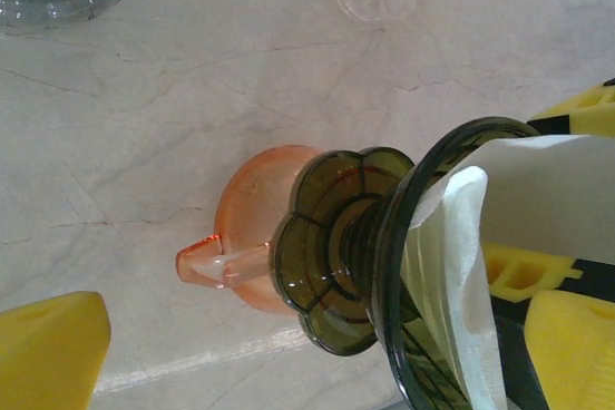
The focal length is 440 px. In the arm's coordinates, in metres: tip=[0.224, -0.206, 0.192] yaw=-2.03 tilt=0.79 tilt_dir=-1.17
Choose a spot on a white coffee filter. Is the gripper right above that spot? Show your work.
White coffee filter: at (459, 250)
Where the gripper would land: (138, 246)
Offset right in the image: about 0.035 m
Offset up in the image: about 0.013 m
Image right, in the arm's axes = (cos(yaw), sin(yaw)) = (cos(-2.03), sin(-2.03)) = (-0.443, -0.896)
Image up, in the arm's axes = (-sin(yaw), cos(yaw)) = (0.896, -0.443)
Move = offset right * image right + offset up * image up = 0.035 * (-0.443, -0.896) + 0.013 * (0.896, -0.443) = (-0.004, -0.037) m
New position = tip + move = (0.224, -0.206) + (-0.004, -0.037) = (0.220, -0.243) m
Distance to move = sqrt((-0.004)^2 + (-0.037)^2) = 0.037 m
Lined up (within 0.02 m)? 0.037 >= 0.02, so no
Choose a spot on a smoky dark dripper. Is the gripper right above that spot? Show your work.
Smoky dark dripper: at (348, 254)
Where the gripper would land: (138, 246)
Offset right in the image: about 0.064 m
Offset up in the image: about 0.002 m
Image right, in the arm's axes = (cos(yaw), sin(yaw)) = (cos(-2.03), sin(-2.03)) = (-0.443, -0.896)
Image up, in the arm's axes = (-sin(yaw), cos(yaw)) = (0.896, -0.443)
Move = offset right * image right + offset up * image up = 0.064 * (-0.443, -0.896) + 0.002 * (0.896, -0.443) = (-0.027, -0.058) m
New position = tip + move = (0.224, -0.206) + (-0.027, -0.058) = (0.197, -0.264) m
Distance to move = sqrt((-0.027)^2 + (-0.058)^2) = 0.064 m
Lined up (within 0.02 m)? 0.064 >= 0.02, so no
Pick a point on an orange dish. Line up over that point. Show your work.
Orange dish: at (243, 227)
Where the gripper would land: (138, 246)
Offset right in the image: about 0.058 m
Offset up in the image: about 0.009 m
Image right, in the arm's axes = (cos(yaw), sin(yaw)) = (cos(-2.03), sin(-2.03)) = (-0.443, -0.896)
Image up, in the arm's axes = (-sin(yaw), cos(yaw)) = (0.896, -0.443)
Move = offset right * image right + offset up * image up = 0.058 * (-0.443, -0.896) + 0.009 * (0.896, -0.443) = (-0.018, -0.056) m
New position = tip + move = (0.224, -0.206) + (-0.018, -0.056) = (0.206, -0.262) m
Distance to move = sqrt((-0.018)^2 + (-0.056)^2) = 0.059 m
Lined up before moving (within 0.02 m)? 0.059 >= 0.02, so no
